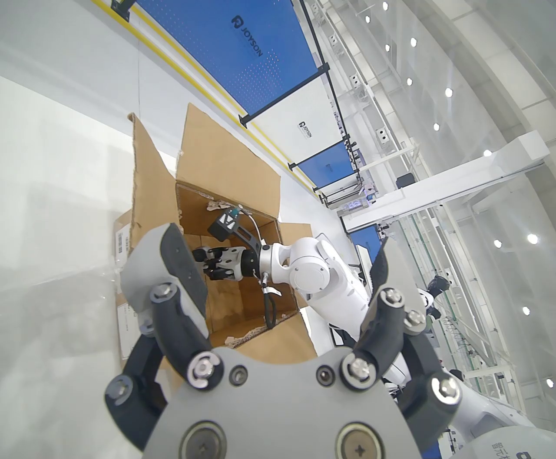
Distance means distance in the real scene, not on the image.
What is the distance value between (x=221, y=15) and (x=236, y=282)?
206.8 centimetres

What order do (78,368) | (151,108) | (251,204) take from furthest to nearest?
(151,108) → (251,204) → (78,368)

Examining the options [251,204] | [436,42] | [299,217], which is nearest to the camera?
[251,204]

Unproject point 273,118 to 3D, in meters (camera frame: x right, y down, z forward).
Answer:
(-0.117, -1.398, 2.585)

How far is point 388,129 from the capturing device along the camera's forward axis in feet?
20.978

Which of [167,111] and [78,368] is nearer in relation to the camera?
[78,368]

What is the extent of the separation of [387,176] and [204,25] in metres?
6.322

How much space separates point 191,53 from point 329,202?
4.337 m

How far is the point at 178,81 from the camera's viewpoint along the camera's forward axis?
1.677 m

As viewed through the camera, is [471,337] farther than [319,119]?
Yes

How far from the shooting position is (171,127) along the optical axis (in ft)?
4.653

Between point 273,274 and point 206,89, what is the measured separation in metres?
2.287

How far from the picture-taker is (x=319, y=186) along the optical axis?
467.2 centimetres

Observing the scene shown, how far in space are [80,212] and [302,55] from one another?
2.364m

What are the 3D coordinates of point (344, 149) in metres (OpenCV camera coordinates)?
(1.038, -1.364, 3.512)

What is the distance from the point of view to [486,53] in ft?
14.607

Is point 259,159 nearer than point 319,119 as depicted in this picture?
Yes

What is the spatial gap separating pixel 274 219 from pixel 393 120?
8029 millimetres

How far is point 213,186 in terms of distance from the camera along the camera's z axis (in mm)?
345

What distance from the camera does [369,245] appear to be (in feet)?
21.334

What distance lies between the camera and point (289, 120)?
2665 millimetres

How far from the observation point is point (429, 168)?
6.194m

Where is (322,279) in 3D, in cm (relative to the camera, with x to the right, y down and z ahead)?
(7.0, 8.9, 37.3)
